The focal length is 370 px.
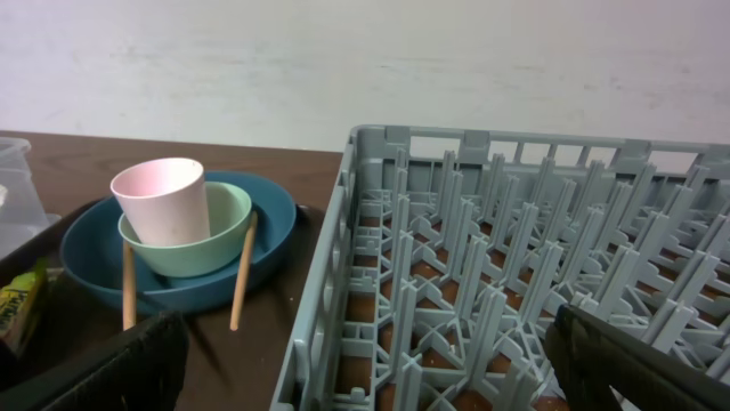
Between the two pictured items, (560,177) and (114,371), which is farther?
(560,177)

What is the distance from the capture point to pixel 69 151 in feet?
1.922

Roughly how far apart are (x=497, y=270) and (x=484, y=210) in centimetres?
11.1

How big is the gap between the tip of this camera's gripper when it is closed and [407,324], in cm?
14.8

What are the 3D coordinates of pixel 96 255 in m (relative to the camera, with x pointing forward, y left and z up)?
(0.335, 0.243, -0.047)

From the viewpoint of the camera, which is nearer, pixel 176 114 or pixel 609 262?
pixel 609 262

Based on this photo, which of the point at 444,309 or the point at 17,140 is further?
the point at 17,140

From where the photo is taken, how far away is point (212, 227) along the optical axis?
37.2 cm

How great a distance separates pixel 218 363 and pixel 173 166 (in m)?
0.186

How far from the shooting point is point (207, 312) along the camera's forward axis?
313 millimetres

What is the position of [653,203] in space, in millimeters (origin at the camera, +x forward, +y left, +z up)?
(458, -364, 0)

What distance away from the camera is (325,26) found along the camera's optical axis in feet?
1.744

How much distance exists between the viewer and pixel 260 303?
32.7 centimetres

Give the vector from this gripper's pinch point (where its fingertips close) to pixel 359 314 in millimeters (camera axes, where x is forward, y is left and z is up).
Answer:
(220, 1, -59)

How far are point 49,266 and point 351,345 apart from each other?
12.05 inches

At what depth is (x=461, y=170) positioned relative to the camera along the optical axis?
1.518ft

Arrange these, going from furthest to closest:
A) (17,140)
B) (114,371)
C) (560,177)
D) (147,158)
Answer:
1. (147,158)
2. (560,177)
3. (17,140)
4. (114,371)

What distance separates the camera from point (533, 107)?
574 millimetres

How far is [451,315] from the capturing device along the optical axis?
0.297 m

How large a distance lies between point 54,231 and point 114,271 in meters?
0.107

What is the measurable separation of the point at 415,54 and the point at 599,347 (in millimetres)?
531

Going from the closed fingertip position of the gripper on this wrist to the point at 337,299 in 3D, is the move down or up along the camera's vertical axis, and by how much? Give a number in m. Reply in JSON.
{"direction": "down", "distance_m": 0.034}

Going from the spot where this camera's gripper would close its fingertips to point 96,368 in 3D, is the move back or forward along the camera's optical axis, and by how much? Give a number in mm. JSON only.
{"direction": "back", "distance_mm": 30}

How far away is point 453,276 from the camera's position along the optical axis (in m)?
0.346

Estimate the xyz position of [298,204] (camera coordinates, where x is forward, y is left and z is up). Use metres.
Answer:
(0.470, 0.080, -0.001)

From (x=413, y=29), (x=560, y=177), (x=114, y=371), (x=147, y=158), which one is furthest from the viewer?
(x=147, y=158)

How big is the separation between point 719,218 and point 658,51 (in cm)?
33.1
